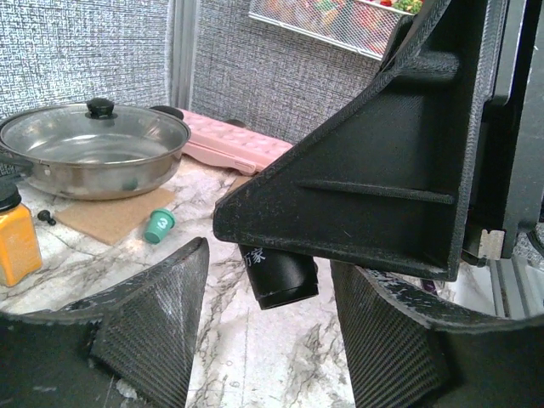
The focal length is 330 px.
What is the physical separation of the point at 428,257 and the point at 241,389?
0.27 m

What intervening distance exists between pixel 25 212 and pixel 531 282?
2.446 feet

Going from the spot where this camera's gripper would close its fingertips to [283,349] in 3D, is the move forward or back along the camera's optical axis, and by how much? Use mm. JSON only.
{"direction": "forward", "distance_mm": 209}

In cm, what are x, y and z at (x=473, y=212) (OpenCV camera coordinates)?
(7.1, 0.2, 11.5)

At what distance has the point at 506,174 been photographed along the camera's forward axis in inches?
4.00

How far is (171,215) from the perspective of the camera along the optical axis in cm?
46.2

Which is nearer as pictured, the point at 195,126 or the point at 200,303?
the point at 200,303

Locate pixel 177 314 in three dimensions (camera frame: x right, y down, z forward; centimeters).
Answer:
(-2.9, 3.4, 10.3)

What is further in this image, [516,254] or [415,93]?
[516,254]

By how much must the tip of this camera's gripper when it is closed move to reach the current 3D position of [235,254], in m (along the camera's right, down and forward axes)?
(-0.045, 0.051, 0.318)

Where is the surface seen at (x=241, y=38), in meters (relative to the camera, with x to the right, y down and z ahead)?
(-0.063, -0.351, 0.698)

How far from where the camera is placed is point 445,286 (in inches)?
19.83

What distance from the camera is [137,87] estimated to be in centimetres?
72.2

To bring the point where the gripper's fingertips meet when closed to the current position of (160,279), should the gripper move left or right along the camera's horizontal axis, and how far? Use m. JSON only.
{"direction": "left", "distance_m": 0.026}

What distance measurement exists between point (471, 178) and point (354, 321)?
0.176 ft

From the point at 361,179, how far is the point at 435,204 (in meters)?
0.02

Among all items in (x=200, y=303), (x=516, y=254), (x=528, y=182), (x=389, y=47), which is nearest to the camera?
(x=528, y=182)

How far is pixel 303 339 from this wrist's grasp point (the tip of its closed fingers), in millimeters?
265

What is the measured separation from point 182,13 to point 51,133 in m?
0.38

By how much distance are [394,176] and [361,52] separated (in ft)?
1.84

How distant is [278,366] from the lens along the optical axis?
0.34m

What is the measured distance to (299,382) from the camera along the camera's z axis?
330mm

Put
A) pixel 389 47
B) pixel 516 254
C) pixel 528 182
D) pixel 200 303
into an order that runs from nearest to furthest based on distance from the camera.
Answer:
pixel 528 182 → pixel 200 303 → pixel 389 47 → pixel 516 254

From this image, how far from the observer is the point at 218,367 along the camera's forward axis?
32.7 centimetres

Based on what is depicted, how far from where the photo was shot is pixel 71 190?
1.474 feet

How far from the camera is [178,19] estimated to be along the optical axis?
28.34 inches

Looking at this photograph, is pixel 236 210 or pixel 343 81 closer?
pixel 236 210
